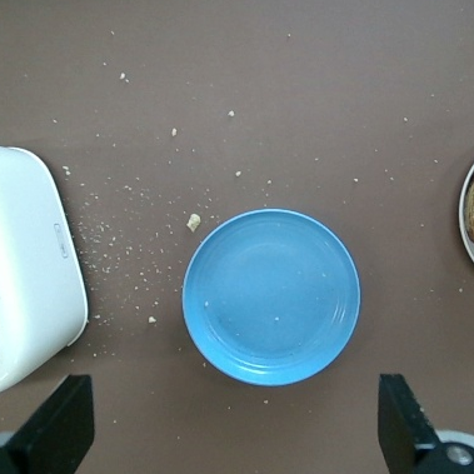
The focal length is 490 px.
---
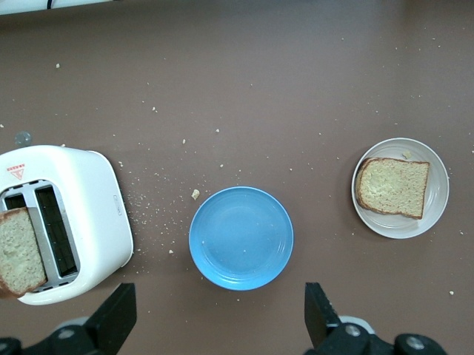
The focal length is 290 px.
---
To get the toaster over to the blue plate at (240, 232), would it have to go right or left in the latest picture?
right
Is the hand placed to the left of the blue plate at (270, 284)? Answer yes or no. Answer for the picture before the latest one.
yes
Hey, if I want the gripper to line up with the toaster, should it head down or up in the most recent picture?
up
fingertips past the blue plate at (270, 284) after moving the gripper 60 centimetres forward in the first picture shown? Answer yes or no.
yes
